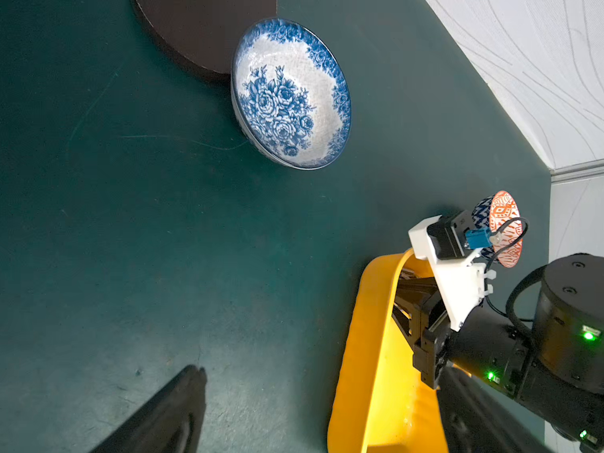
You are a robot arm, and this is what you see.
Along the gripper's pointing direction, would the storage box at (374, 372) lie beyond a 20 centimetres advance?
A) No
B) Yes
A

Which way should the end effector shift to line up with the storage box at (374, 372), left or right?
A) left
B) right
B

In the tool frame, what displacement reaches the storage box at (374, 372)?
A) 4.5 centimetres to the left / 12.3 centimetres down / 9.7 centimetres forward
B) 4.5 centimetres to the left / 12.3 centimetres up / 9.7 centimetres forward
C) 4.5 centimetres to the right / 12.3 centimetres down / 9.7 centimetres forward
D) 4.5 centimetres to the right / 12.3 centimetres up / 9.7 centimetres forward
C

